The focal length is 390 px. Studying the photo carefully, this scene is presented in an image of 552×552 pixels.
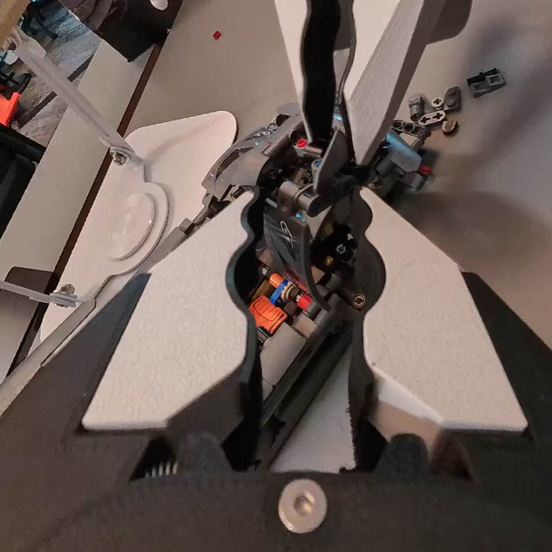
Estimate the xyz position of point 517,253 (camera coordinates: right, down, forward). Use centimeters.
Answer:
(11.4, -1.2, 17.4)

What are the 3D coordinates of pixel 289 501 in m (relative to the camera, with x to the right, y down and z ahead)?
(0.002, 0.028, 0.055)

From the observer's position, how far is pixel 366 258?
100 mm

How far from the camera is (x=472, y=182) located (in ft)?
0.640

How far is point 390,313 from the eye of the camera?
0.082 metres

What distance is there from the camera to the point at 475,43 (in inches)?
8.54

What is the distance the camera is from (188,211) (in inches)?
12.42

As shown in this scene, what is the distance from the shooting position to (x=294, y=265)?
15.6 cm

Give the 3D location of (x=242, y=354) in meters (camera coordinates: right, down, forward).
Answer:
(-0.006, 0.014, 0.076)

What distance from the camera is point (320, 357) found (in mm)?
199

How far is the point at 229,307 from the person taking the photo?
0.086 metres

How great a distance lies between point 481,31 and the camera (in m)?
0.217
